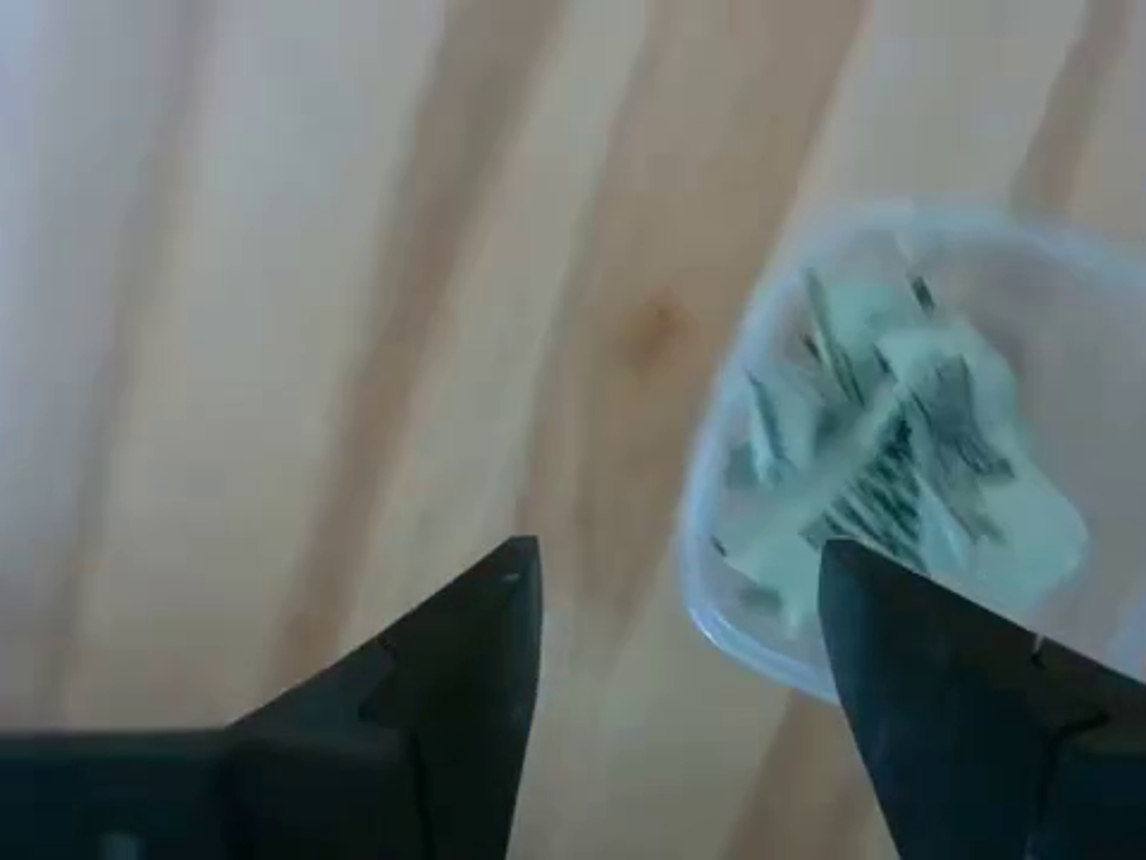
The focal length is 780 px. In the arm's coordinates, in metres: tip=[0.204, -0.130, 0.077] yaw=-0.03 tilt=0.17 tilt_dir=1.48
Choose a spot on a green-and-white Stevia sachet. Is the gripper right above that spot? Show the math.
Green-and-white Stevia sachet: pixel (884, 457)
Going straight down, the gripper lands at: (653, 460)
Gap right in the image: about 0.049 m
Gap up in the image: about 0.004 m
Image right, in the arm's axes = (cos(yaw), sin(yaw)) = (cos(-0.03), sin(-0.03)) = (1.000, -0.030)
Image up, in the arm's axes = (-sin(yaw), cos(yaw)) = (0.030, 1.000)
Move = gap right * image right + gap up * image up = 0.049 * (1.000, -0.030) + 0.004 * (0.030, 1.000) = (0.049, 0.003) m
Goal = tip + move = (0.204, -0.130) + (0.049, 0.003) = (0.253, -0.127) m
Length of the move = sqrt(0.049^2 + 0.003^2) = 0.049 m
Lined up (within 0.02 m)? 0.049 >= 0.02, so no
